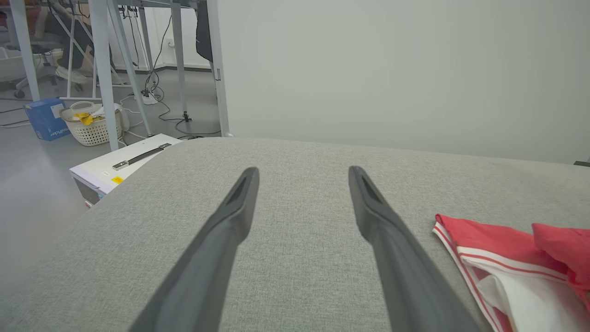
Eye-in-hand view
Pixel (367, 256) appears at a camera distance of 23.4 centimetres.
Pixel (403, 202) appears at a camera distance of 30.6 centimetres.
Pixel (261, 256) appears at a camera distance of 23.1 centimetres.
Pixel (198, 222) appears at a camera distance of 26.6 centimetres.
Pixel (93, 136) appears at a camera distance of 107.6 centimetres.
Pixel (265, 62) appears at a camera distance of 55.2 centimetres.
